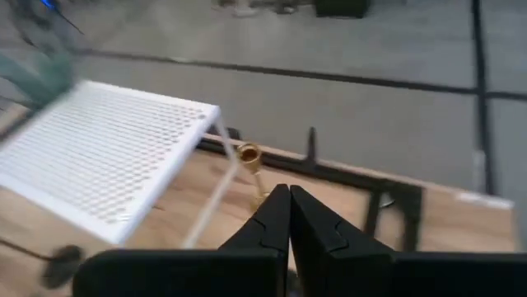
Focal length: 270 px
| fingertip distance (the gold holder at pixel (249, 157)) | 24.1 centimeters |
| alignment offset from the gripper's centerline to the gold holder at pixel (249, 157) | left: 2.9 centimeters, down: 7.6 centimeters |
